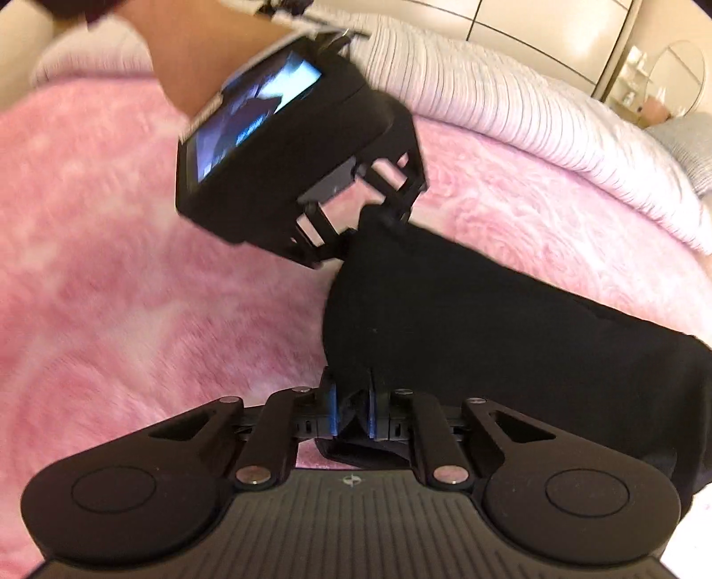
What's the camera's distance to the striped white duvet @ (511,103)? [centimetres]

46.8cm

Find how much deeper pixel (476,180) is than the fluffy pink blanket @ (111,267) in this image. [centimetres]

20.0cm

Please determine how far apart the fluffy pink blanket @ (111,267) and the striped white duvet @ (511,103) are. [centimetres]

63.0cm

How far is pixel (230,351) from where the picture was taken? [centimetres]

19.0cm

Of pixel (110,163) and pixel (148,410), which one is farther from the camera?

pixel (110,163)

